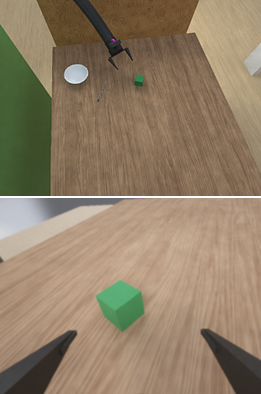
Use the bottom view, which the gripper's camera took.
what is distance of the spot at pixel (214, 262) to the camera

32.6 centimeters

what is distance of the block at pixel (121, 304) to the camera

20.5 centimeters

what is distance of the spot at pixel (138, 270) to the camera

35.3 centimeters

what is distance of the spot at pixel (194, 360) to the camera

18.0 centimeters

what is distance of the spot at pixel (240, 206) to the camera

58.5 centimeters

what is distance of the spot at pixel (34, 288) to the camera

36.5 centimeters

